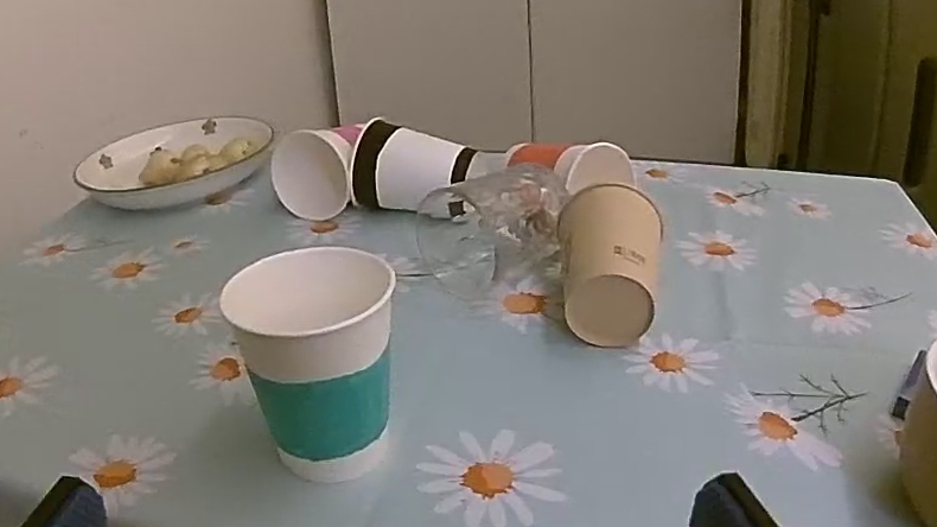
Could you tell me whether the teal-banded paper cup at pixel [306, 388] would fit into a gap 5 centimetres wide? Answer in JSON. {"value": false}
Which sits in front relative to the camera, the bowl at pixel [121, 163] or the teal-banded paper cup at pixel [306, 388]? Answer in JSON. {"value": "teal-banded paper cup"}
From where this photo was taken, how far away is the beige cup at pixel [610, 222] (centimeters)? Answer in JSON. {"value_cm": 40.9}
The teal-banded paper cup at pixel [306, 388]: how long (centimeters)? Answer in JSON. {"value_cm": 10.5}
